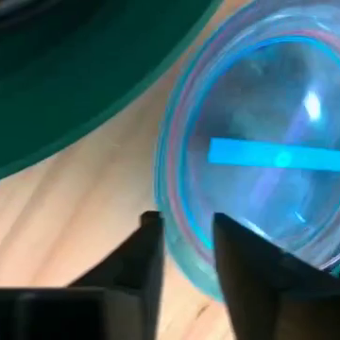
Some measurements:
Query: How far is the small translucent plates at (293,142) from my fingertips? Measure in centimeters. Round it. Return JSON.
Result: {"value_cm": 9}
